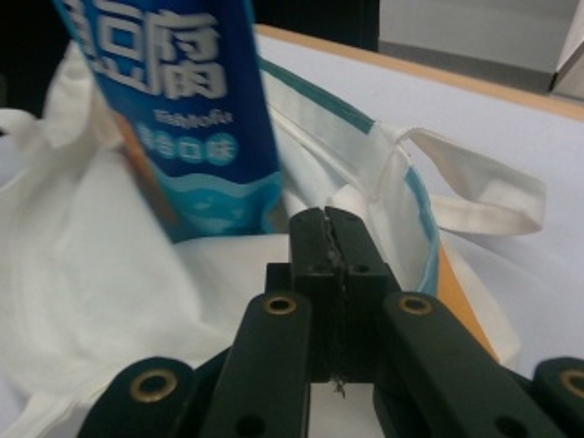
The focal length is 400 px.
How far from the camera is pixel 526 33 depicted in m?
1.433

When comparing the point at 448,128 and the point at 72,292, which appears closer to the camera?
the point at 72,292

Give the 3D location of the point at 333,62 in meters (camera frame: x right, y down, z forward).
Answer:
(0.048, -0.183, 0.464)

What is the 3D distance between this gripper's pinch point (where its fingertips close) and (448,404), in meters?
0.064

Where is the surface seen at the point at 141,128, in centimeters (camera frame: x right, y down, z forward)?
(-7.6, -4.5, 19.8)

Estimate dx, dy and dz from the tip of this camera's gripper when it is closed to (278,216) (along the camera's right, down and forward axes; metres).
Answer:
(-0.016, -0.008, 0.108)

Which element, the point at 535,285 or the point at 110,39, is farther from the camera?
the point at 535,285

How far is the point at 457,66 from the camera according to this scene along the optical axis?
1.684 metres

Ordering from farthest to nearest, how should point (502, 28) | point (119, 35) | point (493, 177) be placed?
point (502, 28) → point (493, 177) → point (119, 35)

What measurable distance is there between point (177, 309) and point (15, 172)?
0.290 meters

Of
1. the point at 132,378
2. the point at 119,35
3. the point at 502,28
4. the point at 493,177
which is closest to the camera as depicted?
the point at 132,378

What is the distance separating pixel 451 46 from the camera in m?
1.662

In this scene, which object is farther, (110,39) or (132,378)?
(110,39)

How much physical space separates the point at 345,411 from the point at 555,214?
19.3 centimetres

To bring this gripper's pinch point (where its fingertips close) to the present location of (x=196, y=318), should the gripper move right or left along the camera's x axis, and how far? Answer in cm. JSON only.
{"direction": "left", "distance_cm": 5.0}

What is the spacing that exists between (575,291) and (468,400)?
223 mm

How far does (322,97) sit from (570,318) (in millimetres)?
182

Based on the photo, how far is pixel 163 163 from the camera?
20.6 cm

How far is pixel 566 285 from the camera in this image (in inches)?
9.01

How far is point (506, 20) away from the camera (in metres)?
1.458

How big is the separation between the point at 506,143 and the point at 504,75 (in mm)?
1501

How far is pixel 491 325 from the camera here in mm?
208

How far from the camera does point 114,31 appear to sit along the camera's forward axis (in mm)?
168

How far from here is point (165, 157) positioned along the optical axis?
0.202 meters

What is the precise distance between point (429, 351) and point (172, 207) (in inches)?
7.65

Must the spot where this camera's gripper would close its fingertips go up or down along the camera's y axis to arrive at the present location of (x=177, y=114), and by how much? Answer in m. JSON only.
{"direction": "up", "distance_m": 0.054}

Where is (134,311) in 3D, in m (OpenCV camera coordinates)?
(-0.072, 0.042, 0.181)
